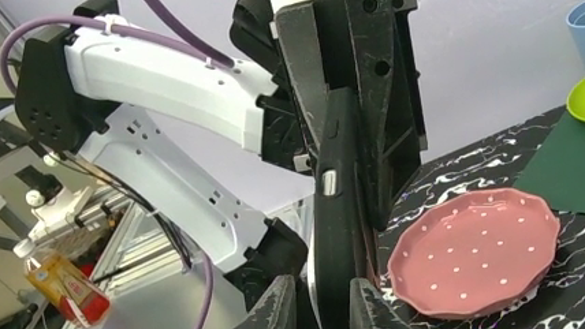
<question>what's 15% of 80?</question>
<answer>15% of 80 is 12.</answer>
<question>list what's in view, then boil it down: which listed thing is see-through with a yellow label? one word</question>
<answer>Bottle</answer>
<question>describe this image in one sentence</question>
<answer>A white and black robot arm hangs over a dark marbled surface holding a pink polka-dot dish, with a bottle and other equipment off to the left.</answer>
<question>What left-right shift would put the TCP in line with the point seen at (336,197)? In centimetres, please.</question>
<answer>0.5 to the right</answer>
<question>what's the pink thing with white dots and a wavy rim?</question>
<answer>It's a shallow plate or dish.</answer>
